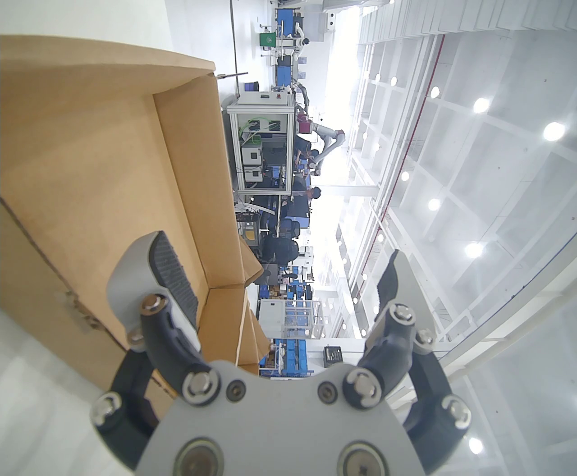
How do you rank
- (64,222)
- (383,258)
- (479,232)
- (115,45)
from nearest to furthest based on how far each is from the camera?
(115,45) → (64,222) → (479,232) → (383,258)

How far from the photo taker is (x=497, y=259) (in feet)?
6.769

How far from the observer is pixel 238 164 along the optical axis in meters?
2.966

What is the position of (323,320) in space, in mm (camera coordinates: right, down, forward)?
(1091, 2036, 5509)

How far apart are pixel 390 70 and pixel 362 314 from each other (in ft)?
16.342

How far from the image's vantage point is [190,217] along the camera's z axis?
11.47 inches

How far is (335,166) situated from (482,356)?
4251mm

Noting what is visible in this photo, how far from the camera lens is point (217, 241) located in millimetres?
324

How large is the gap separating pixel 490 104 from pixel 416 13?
1.682 meters

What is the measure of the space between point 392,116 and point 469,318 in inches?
136.85

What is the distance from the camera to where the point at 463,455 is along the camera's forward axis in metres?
2.142

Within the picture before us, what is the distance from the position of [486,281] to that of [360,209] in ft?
9.297

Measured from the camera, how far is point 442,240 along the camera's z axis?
2.849 m

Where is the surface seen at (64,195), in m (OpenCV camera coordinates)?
(-0.129, -0.027, 0.121)

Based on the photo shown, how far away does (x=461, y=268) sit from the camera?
2.536 meters

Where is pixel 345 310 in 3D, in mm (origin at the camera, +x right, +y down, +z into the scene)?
(1525, 1651, 5102)

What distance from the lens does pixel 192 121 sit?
228 millimetres

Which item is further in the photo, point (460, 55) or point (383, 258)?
point (383, 258)

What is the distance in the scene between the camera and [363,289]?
4.751 meters

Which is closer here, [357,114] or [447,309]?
[447,309]

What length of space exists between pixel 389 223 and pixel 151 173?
4.266 metres

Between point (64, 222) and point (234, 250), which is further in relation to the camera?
point (234, 250)

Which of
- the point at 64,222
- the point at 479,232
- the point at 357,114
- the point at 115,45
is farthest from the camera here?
the point at 357,114
